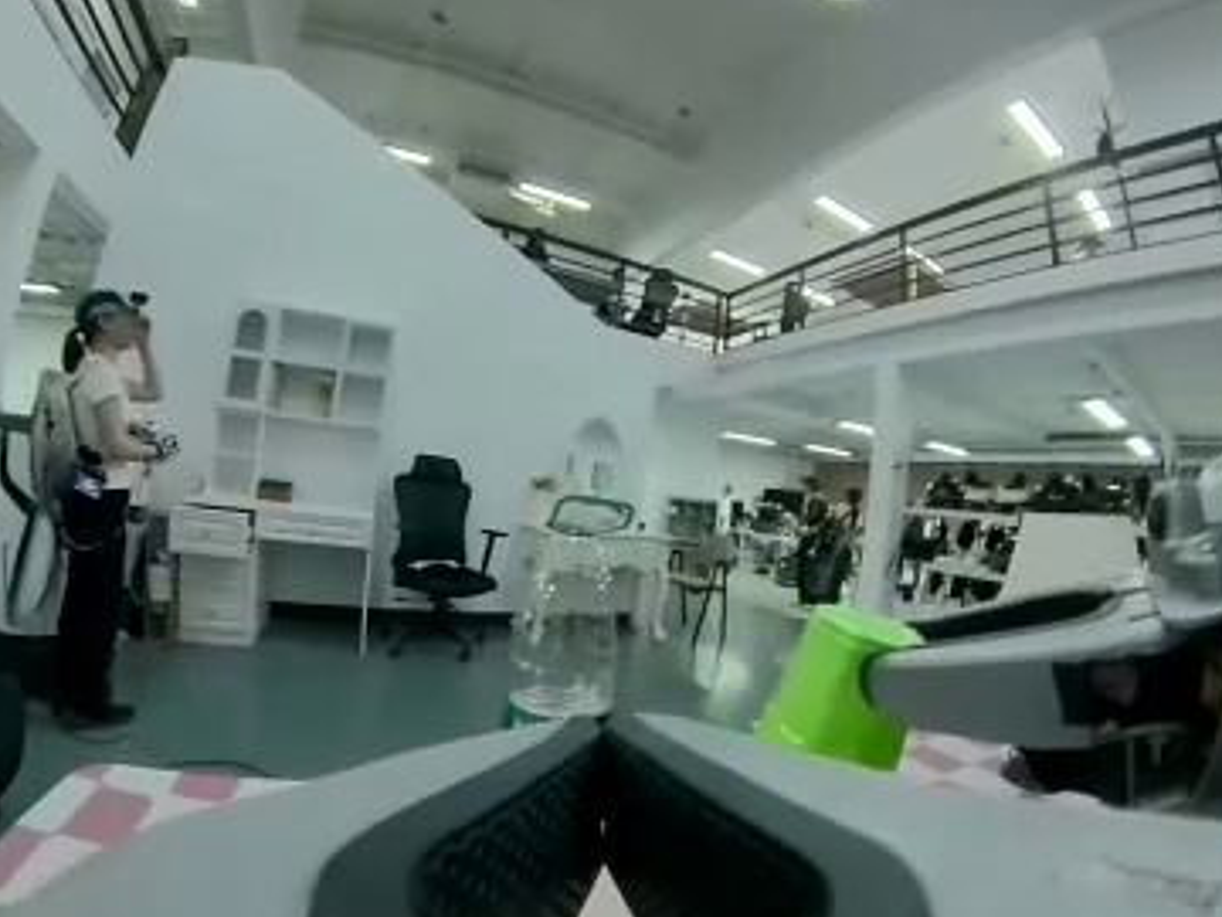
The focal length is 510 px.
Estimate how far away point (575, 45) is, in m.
4.843
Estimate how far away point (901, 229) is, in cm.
396.2
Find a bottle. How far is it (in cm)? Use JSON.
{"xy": [568, 613], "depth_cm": 38.5}
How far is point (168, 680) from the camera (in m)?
1.739
